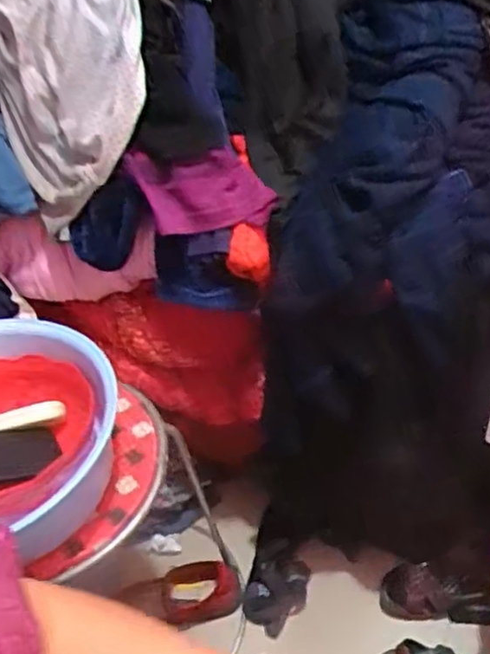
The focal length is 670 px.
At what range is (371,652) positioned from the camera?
100.2cm

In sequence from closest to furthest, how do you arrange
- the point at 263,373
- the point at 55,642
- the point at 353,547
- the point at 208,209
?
the point at 55,642, the point at 208,209, the point at 263,373, the point at 353,547

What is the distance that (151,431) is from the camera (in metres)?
0.764

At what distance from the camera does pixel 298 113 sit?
0.745 m

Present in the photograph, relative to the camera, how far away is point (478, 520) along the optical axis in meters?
0.984

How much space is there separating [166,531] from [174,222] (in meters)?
0.573

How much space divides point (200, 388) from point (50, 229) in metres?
0.273

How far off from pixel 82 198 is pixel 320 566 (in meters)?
0.657

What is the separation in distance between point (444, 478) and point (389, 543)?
0.155 meters

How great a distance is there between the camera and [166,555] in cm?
112.0

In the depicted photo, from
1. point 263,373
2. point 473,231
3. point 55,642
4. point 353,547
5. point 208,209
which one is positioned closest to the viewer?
point 55,642

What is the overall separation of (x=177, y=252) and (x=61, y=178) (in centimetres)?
15.7

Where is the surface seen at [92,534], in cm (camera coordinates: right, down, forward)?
(-15.2, 21.0, 67.4)

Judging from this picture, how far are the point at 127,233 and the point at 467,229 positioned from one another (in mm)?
381

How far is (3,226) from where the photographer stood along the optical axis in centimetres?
85.1

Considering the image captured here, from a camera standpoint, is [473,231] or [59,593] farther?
[473,231]

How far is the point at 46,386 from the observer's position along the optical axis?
2.539ft

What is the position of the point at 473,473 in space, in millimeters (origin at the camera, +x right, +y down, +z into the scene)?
(346, 222, 963)

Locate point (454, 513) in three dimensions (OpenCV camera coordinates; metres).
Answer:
(0.330, 0.293, 0.996)

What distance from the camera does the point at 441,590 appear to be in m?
1.009

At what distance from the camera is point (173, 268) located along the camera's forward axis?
2.644ft

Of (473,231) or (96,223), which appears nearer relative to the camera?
(473,231)

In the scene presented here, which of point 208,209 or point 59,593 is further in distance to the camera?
point 208,209
